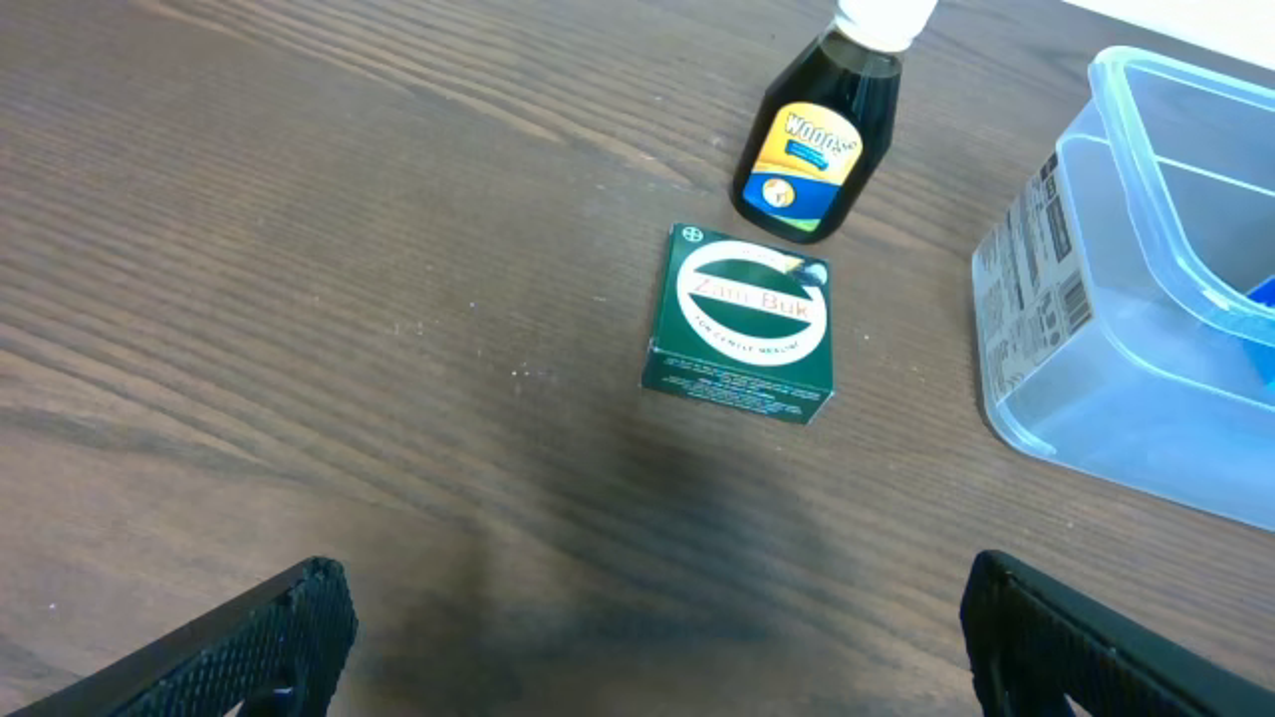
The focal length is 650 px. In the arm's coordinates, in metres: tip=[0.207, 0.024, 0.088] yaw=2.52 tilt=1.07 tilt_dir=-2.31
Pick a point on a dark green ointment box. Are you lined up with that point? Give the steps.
Dark green ointment box: pixel (742, 335)
Spot straight below the gripper: (563, 688)
Error right in the image ~ 0.050 m
Error up in the image ~ 0.109 m
Image right, in the arm's axes = (cos(yaw), sin(yaw)) = (cos(2.52), sin(2.52)) = (-0.813, 0.582)
Image up, in the arm's axes = (-sin(yaw), cos(yaw)) = (-0.582, -0.813)
Move = error right * image right + error up * image up = 0.050 * (-0.813, 0.582) + 0.109 * (-0.582, -0.813) = (-0.104, -0.060) m
New position = tip + move = (0.207, 0.024) + (-0.104, -0.060) = (0.103, -0.036) m
Length of the move = sqrt((-0.104)**2 + (-0.060)**2) = 0.120 m
Lined up (within 0.02 m)? 0.120 >= 0.02, so no
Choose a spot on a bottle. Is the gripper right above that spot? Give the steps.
Bottle: pixel (821, 136)
Spot straight below the gripper: (563, 688)
Error right in the image ~ 0.079 m
Error up in the image ~ 0.186 m
Image right, in the arm's axes = (cos(yaw), sin(yaw)) = (cos(2.52), sin(2.52)) = (-0.813, 0.582)
Image up, in the arm's axes = (-sin(yaw), cos(yaw)) = (-0.582, -0.813)
Move = error right * image right + error up * image up = 0.079 * (-0.813, 0.582) + 0.186 * (-0.582, -0.813) = (-0.172, -0.105) m
New position = tip + move = (0.207, 0.024) + (-0.172, -0.105) = (0.035, -0.081) m
Length of the move = sqrt((-0.172)**2 + (-0.105)**2) = 0.202 m
Lined up (within 0.02 m)? 0.202 >= 0.02, so no
